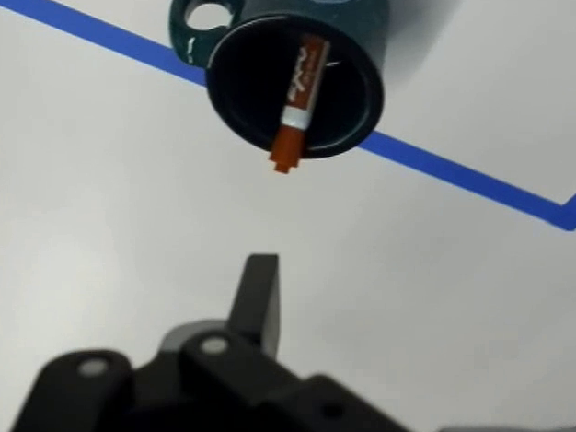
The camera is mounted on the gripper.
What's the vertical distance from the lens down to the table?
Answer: 37.7cm.
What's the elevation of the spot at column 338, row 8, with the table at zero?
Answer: 7.4cm.
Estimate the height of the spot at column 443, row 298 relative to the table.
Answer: 0.0cm.
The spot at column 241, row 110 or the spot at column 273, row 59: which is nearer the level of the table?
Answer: The spot at column 273, row 59.
